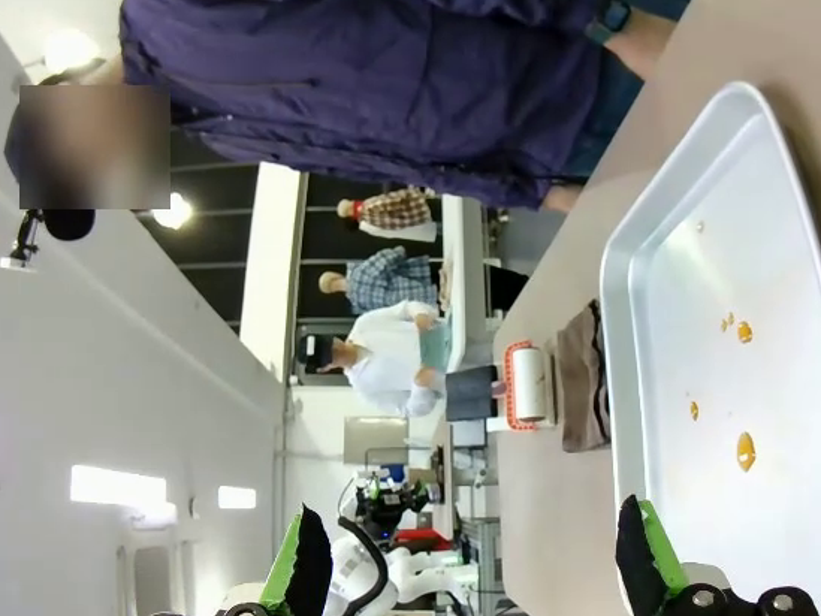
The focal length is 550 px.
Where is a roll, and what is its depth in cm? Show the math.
Location: (528, 393)
Edge pixels: (529, 347), (529, 422)
Apparent span = 422 - 347 = 75 px
Physical span: about 10.9 cm
Distance = focal length * physical span / apparent span = 550 * 10.9 / 75 = 79.9 cm
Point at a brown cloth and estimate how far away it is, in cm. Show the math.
Location: (580, 364)
Edge pixels: (578, 314), (587, 448)
Apparent span = sqrt((587 - 578)^2 + (448 - 314)^2) = 134 px
Physical span: about 16.2 cm
Distance = focal length * physical span / apparent span = 550 * 16.2 / 134 = 66.5 cm
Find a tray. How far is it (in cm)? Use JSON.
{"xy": [714, 251], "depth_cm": 36.6}
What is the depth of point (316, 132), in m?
0.682
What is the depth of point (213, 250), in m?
5.269
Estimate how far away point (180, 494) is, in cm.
324.0
